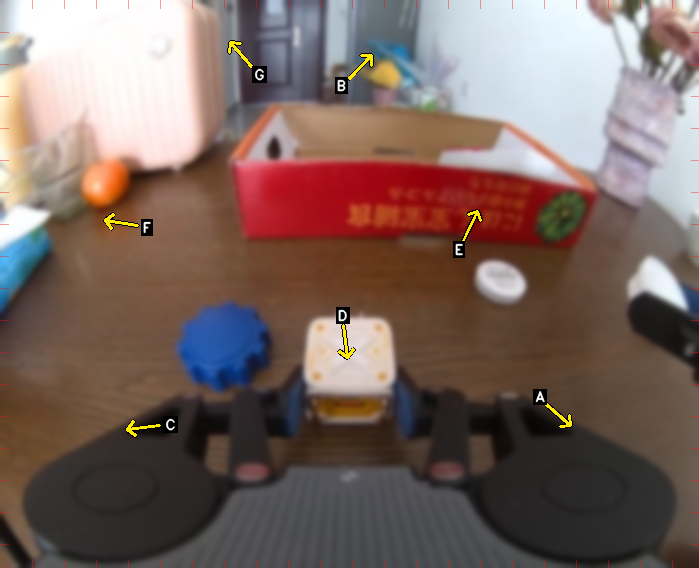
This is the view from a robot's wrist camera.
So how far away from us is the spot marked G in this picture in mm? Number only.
3208
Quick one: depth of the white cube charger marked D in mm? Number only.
137
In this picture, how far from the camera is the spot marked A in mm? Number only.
70
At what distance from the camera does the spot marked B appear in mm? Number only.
2291
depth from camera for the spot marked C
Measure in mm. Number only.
67
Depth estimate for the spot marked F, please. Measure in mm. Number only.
300
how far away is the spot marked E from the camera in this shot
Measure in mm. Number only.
260
